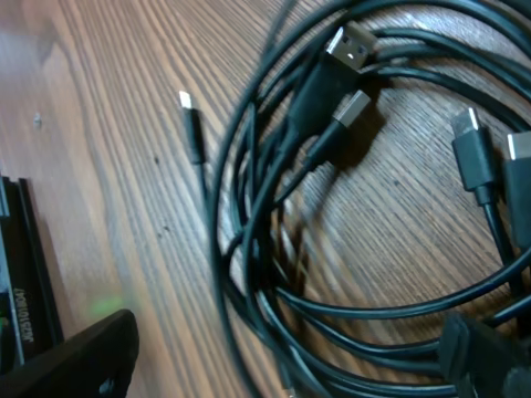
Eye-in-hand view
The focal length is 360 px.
the black USB plug seen at (332, 82) max extent = 43mm
the black USB plug seen at (332, 82) - width = 14mm
